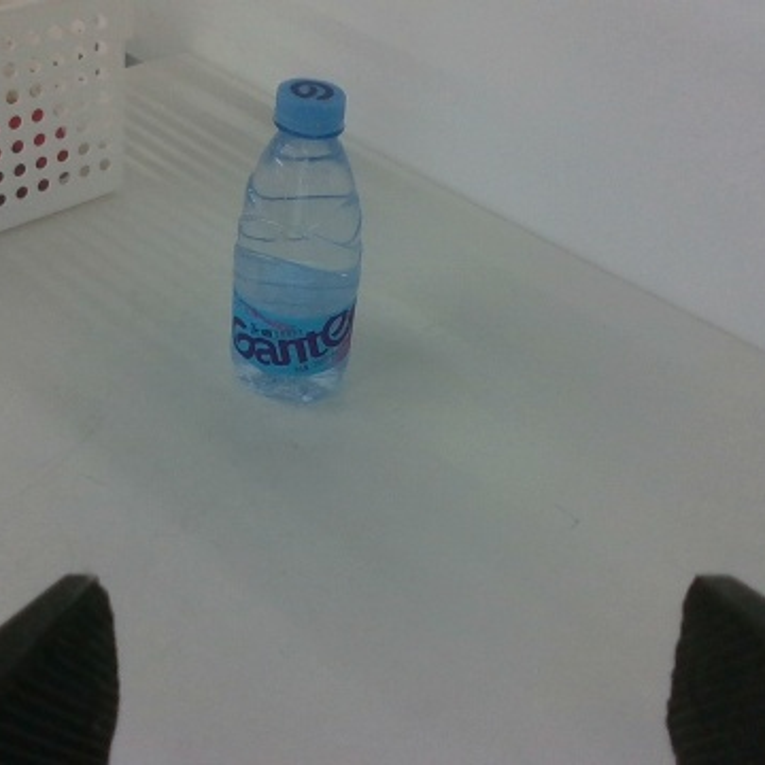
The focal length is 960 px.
sideways offset the blue cap at 311,98 vs gripper
=> 2.5 centimetres to the left
Looking at the wrist camera feed, what's the up/down separation between the blue cap at 311,98 and the gripper's pointing line?
=> 4.1 centimetres up
Would the tool's pointing direction hit within 4 centimetres of the blue label at 292,347? Answer yes or no.
=> no
left or right to line up w/ the bottle at 296,251?
=> left
